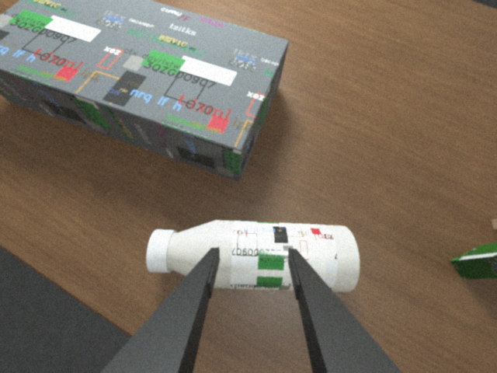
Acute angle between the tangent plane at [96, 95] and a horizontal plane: 0°
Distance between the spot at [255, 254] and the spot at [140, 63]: 7.3 in
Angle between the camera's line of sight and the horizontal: 66°
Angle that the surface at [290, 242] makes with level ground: 13°
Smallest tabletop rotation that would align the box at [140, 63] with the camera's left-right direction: 20°
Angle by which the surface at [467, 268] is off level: 90°
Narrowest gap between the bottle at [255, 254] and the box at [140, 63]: 1.8 in
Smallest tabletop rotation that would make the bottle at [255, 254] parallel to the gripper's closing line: 1°
